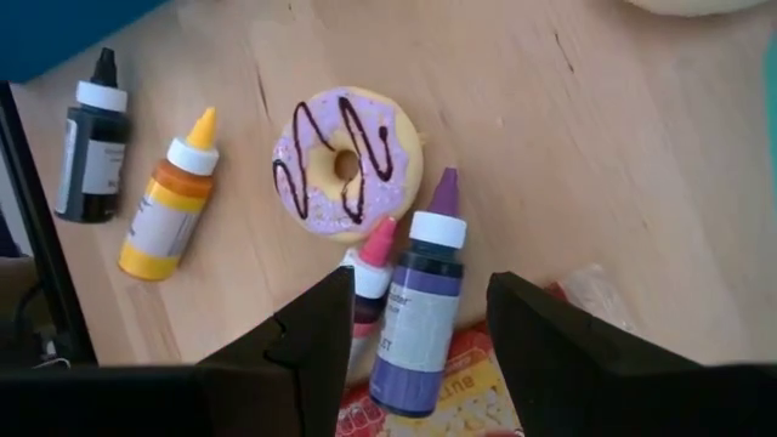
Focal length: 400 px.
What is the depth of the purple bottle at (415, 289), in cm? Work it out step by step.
Physical span: about 3.2 cm
Edge pixels: (391, 284), (458, 298)
Span in pixels = sqrt((458 - 391)^2 + (298 - 284)^2) = 68 px
Distance = focal length * physical span / span in pixels = 400 * 3.2 / 68 = 18.8 cm
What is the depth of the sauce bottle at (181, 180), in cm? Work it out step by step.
Physical span: about 11.9 cm
Edge pixels: (139, 278), (214, 108)
Span in pixels = sqrt((214 - 139)^2 + (278 - 108)^2) = 186 px
Distance = focal length * physical span / span in pixels = 400 * 11.9 / 186 = 25.6 cm
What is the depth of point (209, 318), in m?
0.28
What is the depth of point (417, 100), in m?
0.21
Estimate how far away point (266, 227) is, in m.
0.25
